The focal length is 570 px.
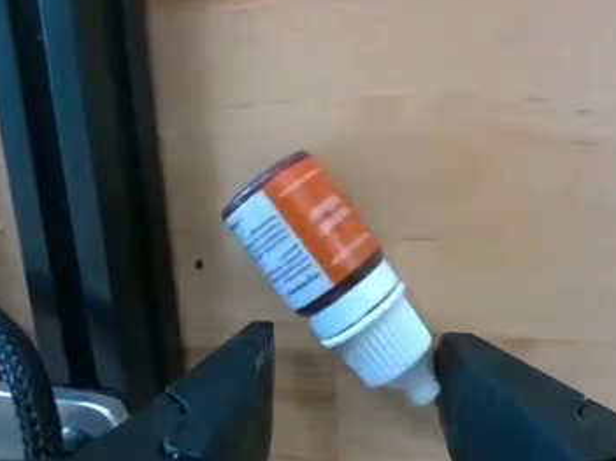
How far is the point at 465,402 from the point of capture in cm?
8.9

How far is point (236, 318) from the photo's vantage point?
0.121m

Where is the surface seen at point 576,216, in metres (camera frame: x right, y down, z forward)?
(0.045, -0.002, 0.096)

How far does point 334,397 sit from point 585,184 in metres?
0.063

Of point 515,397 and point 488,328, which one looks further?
point 488,328

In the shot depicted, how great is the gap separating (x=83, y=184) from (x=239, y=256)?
0.109 feet

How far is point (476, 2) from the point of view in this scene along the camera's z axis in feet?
0.307

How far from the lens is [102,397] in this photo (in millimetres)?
110

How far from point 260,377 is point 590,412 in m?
0.045

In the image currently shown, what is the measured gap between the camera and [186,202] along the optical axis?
0.119 meters

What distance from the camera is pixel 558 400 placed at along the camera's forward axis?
0.074 metres

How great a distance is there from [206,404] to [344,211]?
4.0 centimetres

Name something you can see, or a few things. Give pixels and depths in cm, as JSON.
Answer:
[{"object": "orange-labelled bottle", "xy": [322, 263], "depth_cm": 9.3}, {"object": "frame rail", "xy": [78, 160], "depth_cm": 10.6}]

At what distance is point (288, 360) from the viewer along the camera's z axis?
119 mm

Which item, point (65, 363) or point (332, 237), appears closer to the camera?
point (332, 237)

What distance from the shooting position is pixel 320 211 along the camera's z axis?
3.69 inches

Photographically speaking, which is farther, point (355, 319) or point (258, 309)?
point (258, 309)

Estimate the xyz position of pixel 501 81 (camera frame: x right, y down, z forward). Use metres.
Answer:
(0.032, -0.025, 0.095)
